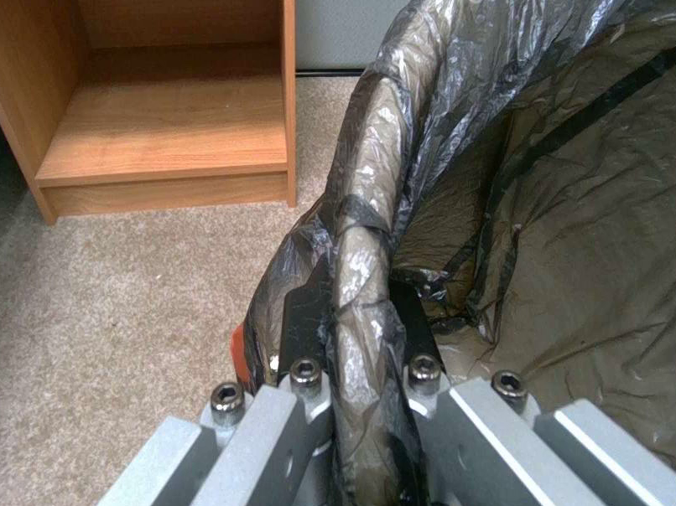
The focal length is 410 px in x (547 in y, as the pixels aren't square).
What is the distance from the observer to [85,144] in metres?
0.56

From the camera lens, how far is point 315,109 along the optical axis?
0.74m

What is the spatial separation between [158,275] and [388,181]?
482 mm

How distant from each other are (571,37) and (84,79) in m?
0.72

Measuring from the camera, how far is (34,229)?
549 mm

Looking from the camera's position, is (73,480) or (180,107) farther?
(180,107)

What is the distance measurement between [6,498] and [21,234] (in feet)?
0.94

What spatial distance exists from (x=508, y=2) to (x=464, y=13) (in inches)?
0.66

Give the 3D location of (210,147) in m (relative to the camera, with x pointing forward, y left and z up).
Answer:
(0.581, 0.187, 0.116)

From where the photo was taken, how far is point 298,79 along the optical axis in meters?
0.80

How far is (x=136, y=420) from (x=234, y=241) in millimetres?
215

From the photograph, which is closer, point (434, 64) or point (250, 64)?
point (434, 64)

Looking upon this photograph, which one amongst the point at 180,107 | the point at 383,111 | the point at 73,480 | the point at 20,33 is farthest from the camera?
the point at 180,107

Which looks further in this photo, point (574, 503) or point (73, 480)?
point (73, 480)

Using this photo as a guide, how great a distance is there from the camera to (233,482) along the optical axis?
0.07m

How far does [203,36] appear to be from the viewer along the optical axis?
72.3cm

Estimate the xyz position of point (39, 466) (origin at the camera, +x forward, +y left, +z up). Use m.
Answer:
(0.394, 0.302, -0.162)

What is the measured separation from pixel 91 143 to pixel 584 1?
0.61 meters

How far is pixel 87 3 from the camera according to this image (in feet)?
2.16

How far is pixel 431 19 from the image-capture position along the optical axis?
0.13 meters

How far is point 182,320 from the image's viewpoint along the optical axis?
496 millimetres

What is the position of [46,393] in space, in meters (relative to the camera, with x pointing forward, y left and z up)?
(0.434, 0.325, -0.117)

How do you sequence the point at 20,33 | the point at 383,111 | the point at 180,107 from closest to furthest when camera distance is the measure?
the point at 383,111, the point at 20,33, the point at 180,107
